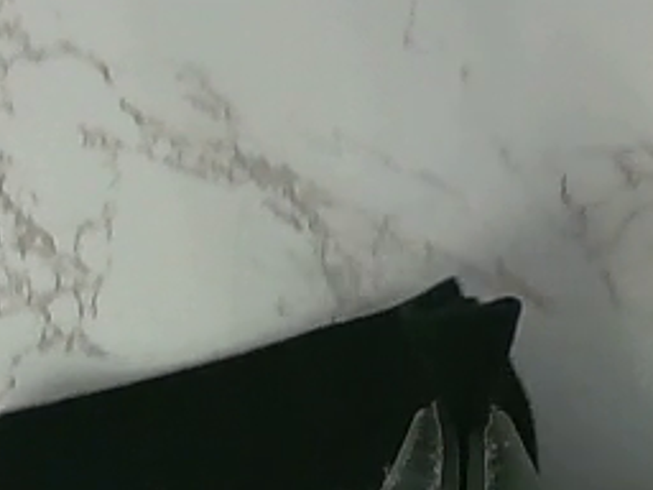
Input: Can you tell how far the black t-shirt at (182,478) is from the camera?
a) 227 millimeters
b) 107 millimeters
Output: a)
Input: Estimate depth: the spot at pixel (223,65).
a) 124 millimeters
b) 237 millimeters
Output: b)
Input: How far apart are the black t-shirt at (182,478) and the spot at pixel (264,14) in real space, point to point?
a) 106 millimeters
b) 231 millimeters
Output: a)
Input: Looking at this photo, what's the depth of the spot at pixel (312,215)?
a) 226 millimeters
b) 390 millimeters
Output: a)
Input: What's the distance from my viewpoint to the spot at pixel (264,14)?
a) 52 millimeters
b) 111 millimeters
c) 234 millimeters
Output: c)
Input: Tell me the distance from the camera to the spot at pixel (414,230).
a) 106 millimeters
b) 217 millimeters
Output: b)
